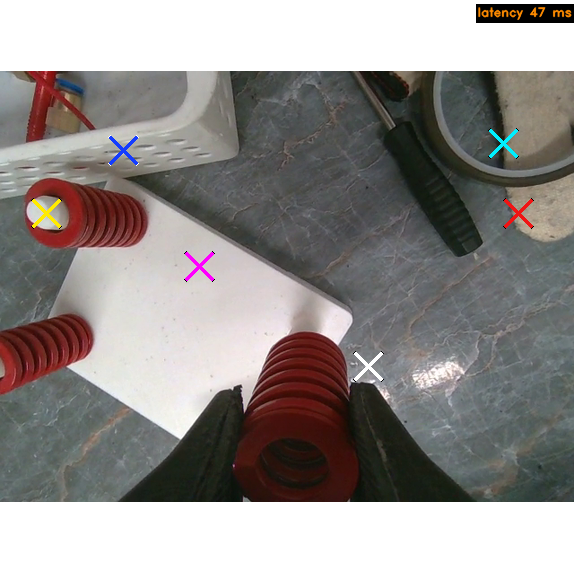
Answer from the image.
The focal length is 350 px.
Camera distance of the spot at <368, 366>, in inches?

8.0

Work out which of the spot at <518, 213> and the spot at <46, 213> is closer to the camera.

spot at <46, 213>

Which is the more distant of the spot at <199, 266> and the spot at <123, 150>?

spot at <199, 266>

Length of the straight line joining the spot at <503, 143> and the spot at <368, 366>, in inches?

5.5

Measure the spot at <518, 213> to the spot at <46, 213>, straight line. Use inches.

8.8

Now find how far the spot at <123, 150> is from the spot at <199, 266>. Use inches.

2.9

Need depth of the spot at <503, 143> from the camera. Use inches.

7.0

